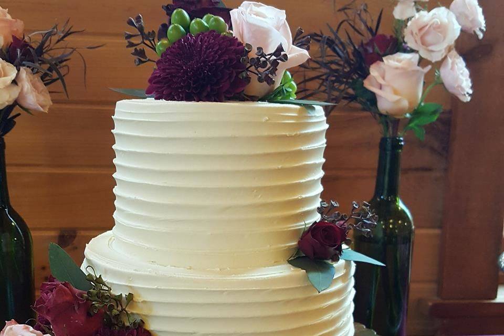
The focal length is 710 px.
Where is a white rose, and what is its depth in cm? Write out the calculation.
Location: (397, 83)
Edges: (389, 115), (405, 53)
Size in pixels = sqrt((405 - 389)^2 + (115 - 53)^2) = 64 px
Real size: about 6.1 cm
Depth = focal length * real size / size in pixels = 710 * 6.1 / 64 = 67.7 cm
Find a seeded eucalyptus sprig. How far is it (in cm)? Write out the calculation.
Location: (110, 304)
Edges: (85, 277), (133, 328)
Size in pixels = sqrt((133 - 85)^2 + (328 - 277)^2) = 70 px
Real size: about 4.9 cm
Depth = focal length * real size / size in pixels = 710 * 4.9 / 70 = 49.7 cm
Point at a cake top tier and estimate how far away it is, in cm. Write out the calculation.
Location: (215, 181)
Edges: (114, 191), (322, 172)
Size in pixels = sqrt((322 - 114)^2 + (191 - 172)^2) = 209 px
Real size: about 15.2 cm
Depth = focal length * real size / size in pixels = 710 * 15.2 / 209 = 51.6 cm
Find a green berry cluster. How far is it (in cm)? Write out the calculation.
Location: (190, 27)
Edges: (157, 42), (223, 19)
Size in pixels = sqrt((223 - 157)^2 + (42 - 19)^2) = 70 px
Real size: about 5.4 cm
Depth = focal length * real size / size in pixels = 710 * 5.4 / 70 = 54.8 cm
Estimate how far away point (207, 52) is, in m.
0.52
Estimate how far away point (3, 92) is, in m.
0.61
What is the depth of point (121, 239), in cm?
54.8
